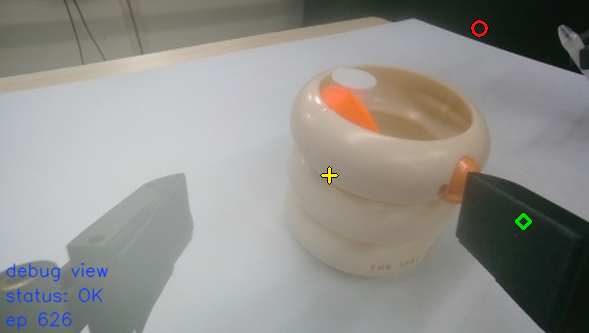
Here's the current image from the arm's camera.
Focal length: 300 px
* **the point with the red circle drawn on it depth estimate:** 724 mm
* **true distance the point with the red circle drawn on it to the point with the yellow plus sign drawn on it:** 800 mm
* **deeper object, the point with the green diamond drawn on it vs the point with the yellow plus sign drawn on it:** the point with the yellow plus sign drawn on it
